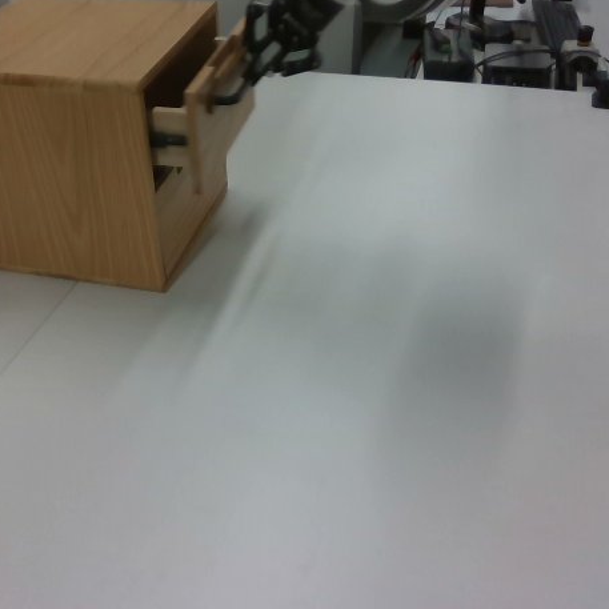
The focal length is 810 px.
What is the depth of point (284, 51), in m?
1.141
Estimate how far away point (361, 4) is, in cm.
95.9
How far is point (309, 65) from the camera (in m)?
1.149
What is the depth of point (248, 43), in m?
1.152
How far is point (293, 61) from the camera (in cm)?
117.3
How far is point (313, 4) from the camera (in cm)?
106.7
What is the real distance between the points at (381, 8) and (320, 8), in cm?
15.6
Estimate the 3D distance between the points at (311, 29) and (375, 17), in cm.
15.4
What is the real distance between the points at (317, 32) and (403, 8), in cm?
20.0
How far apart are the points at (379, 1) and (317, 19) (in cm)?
16.8
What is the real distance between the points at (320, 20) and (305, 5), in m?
0.029
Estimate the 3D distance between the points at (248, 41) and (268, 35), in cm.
3.3
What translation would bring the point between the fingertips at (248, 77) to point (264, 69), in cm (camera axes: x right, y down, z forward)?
2.2, -0.4, -2.8
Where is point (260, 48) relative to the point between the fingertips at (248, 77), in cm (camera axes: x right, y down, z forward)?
1.4, -2.9, -4.8
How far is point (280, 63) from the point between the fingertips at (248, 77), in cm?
6.1
